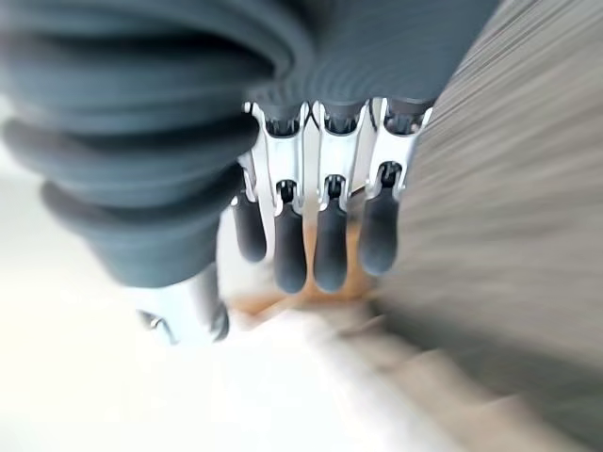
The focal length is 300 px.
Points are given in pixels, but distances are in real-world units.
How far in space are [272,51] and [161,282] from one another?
0.118 metres

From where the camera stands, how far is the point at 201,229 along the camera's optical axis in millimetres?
101

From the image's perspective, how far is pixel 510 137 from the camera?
0.763 metres

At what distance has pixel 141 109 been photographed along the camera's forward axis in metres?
0.061

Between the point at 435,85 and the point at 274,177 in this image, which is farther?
the point at 274,177

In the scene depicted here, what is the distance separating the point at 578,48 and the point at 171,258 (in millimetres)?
924

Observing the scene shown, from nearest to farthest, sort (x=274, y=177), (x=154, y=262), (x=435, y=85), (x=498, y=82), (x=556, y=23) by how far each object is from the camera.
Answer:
1. (x=435, y=85)
2. (x=154, y=262)
3. (x=274, y=177)
4. (x=556, y=23)
5. (x=498, y=82)

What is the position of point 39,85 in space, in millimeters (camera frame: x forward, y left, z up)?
(54, 45, 28)

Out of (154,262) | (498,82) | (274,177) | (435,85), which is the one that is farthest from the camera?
(498,82)

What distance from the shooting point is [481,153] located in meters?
0.840

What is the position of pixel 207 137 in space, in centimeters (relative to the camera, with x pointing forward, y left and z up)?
(7.3, 1.9, 2.5)

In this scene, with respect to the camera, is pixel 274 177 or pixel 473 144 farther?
pixel 473 144

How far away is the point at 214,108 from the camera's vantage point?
0.070m

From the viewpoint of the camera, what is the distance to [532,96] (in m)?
0.709

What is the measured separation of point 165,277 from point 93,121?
0.279 ft

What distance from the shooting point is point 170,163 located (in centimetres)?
7.0

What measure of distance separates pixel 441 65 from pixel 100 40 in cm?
7.6

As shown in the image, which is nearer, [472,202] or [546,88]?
[546,88]

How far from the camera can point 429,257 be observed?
1.026 m

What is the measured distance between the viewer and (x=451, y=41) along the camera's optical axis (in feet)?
0.232

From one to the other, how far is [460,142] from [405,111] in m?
0.972

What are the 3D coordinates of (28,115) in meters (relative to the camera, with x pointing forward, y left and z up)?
(0.061, 0.053, 0.025)

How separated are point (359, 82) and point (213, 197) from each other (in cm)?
5.2
